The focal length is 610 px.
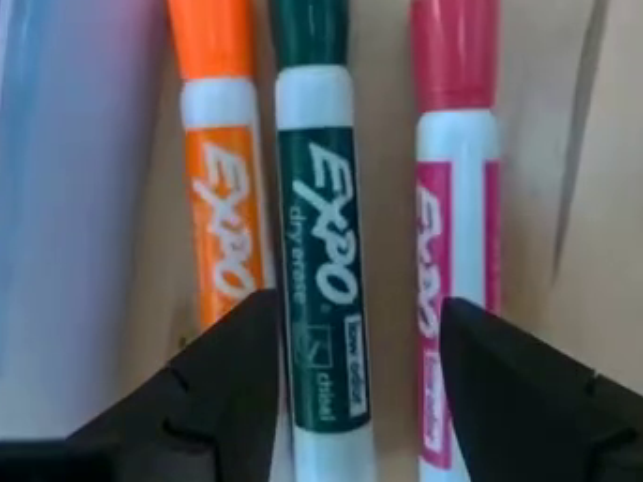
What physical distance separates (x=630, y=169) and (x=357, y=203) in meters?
0.06

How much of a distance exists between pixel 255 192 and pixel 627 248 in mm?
82

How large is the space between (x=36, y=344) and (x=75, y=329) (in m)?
0.01

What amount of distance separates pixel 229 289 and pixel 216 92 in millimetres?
41

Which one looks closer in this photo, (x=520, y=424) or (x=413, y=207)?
(x=520, y=424)

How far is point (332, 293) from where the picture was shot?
12.6 cm

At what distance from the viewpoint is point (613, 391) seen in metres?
0.07

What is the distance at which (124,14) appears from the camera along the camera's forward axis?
4.42 inches

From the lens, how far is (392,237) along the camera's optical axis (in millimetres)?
140

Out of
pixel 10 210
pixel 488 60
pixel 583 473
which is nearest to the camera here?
pixel 583 473

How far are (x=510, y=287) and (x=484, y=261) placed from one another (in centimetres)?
2.0

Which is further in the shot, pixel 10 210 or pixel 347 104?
pixel 347 104

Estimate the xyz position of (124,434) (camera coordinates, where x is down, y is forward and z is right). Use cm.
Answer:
(1.9, 6.0, -1.9)

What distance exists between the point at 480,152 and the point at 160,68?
0.07 meters

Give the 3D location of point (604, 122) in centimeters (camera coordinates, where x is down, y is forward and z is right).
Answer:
(-2.6, 13.2, 6.2)

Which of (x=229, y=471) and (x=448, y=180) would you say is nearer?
(x=229, y=471)

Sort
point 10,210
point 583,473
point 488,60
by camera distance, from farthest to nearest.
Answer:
point 488,60 → point 10,210 → point 583,473

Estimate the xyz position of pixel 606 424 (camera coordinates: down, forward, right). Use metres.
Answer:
(0.019, 0.064, 0.030)

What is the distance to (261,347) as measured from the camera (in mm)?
85

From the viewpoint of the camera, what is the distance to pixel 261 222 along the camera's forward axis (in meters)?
0.13

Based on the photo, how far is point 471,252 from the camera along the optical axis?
0.12 metres

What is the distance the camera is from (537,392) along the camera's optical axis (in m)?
0.07

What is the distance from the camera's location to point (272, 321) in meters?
0.09
